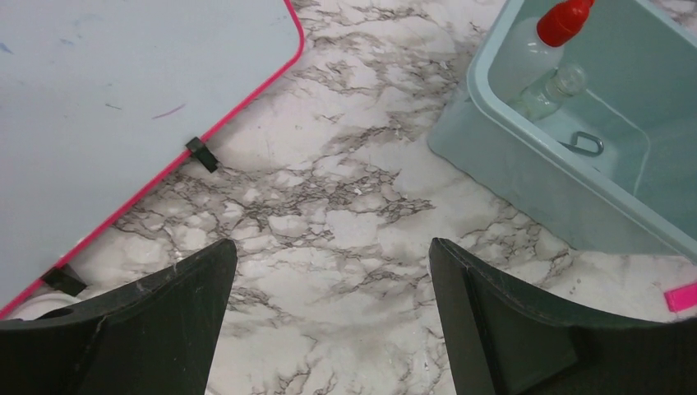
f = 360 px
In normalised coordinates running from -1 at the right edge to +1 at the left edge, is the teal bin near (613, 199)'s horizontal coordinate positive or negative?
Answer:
negative
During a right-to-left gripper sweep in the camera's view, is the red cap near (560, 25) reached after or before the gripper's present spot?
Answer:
before
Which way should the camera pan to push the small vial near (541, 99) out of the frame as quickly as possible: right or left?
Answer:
left
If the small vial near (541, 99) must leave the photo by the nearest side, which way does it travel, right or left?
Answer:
right
